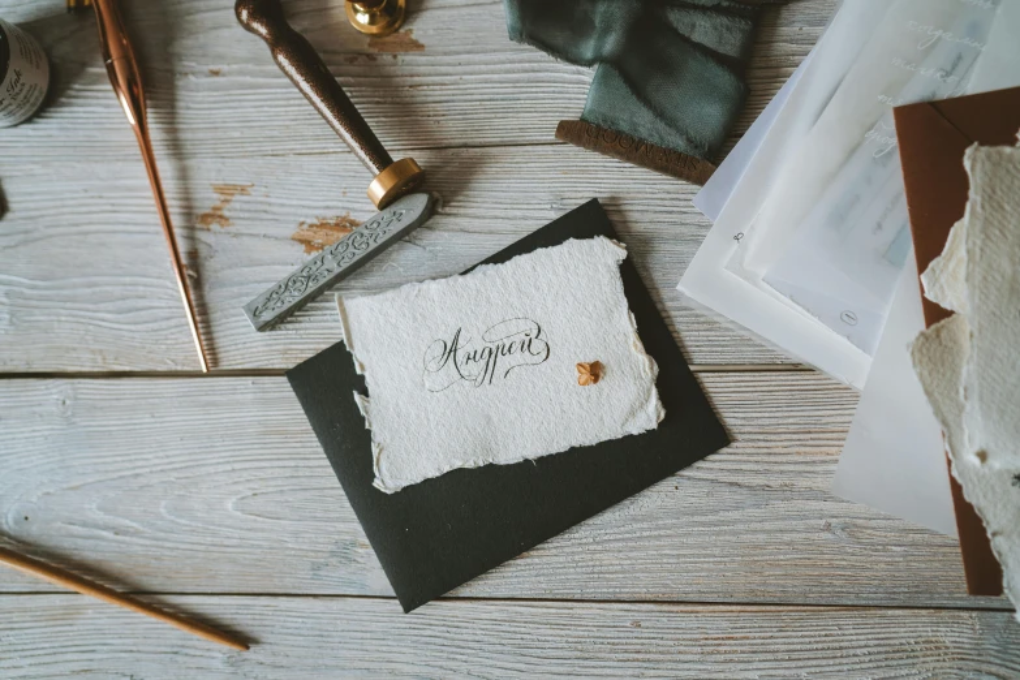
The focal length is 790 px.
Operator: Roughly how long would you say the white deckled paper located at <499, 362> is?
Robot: 122 mm
